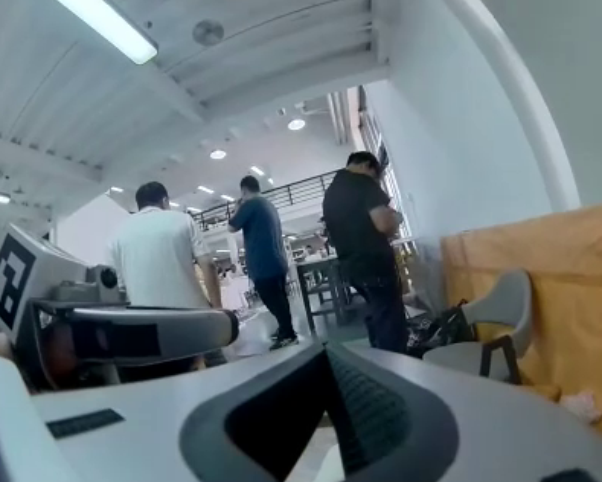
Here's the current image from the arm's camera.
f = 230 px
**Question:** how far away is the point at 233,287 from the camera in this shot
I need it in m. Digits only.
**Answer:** 3.66

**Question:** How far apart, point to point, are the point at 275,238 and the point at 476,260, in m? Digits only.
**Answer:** 1.71

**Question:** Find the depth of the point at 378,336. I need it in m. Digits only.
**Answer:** 1.32

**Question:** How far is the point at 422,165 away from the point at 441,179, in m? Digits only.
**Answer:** 0.36

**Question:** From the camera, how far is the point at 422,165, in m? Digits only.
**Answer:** 1.82

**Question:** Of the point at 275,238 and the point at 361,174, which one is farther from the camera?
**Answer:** point at 275,238

